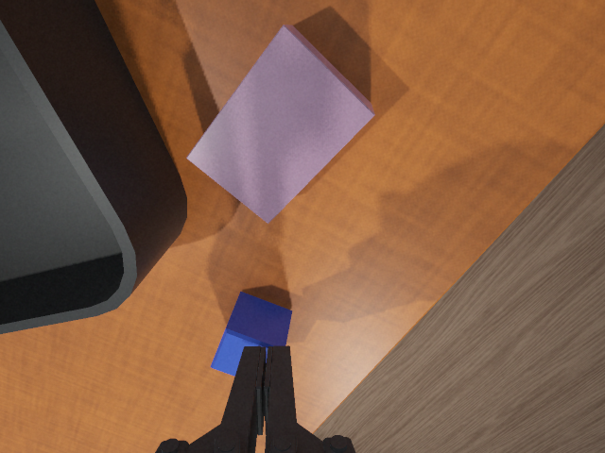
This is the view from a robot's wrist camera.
Query: 30 cm: is point (476, 155) farther than that from the camera? Write 1 for yes and 0 for no.
Result: 0
Query: what is distance of the block @ (250, 330) to the camera
Measure in cm.
Result: approximately 15.5 cm
Query: What depth would a depth sensor at the camera report for point (216, 417) in cm?
Result: approximately 22.7 cm
Query: is point (527, 239) nearer to camera compared to point (167, 435)
Write 1 for yes and 0 for no.
Result: 0
Query: How much is the distance from point (216, 417) to the block @ (250, 330) in cm?
Result: approximately 11.0 cm
Query: Tell me the distance from the viewpoint to point (583, 327). Measure in cm.
Result: approximately 91.6 cm
Query: Quick one: depth of point (302, 425) in cm?
Result: approximately 22.0 cm
Query: i need the depth for point (578, 211)
Measure in cm.
Result: approximately 77.4 cm
